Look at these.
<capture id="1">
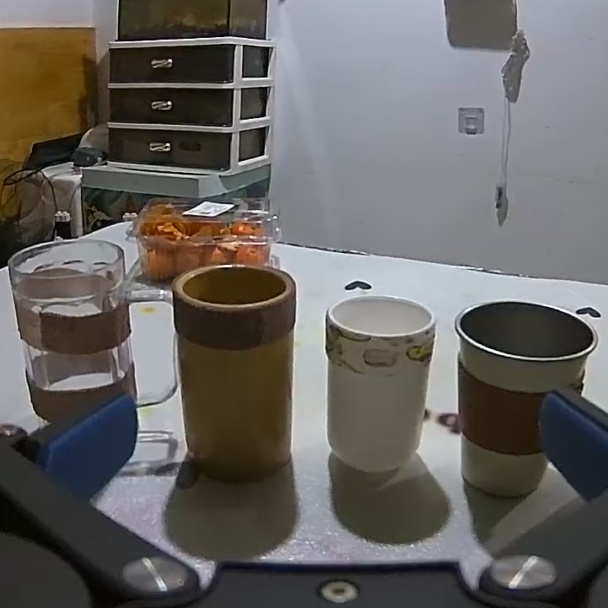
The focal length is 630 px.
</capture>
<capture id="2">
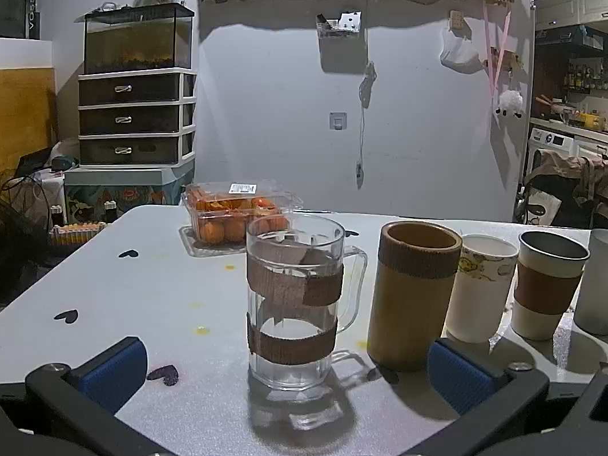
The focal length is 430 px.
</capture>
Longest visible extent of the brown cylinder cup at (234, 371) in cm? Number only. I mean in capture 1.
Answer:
13.6
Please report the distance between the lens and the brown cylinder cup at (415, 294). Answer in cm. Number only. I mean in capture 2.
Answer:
33.7
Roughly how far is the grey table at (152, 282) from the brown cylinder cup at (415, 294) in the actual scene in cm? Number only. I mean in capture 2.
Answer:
32.8
